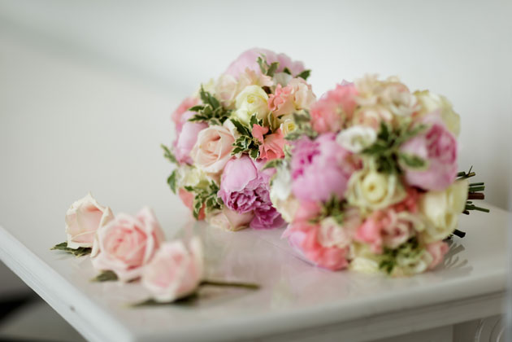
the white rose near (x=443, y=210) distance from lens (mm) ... 1048
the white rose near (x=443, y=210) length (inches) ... 3.1
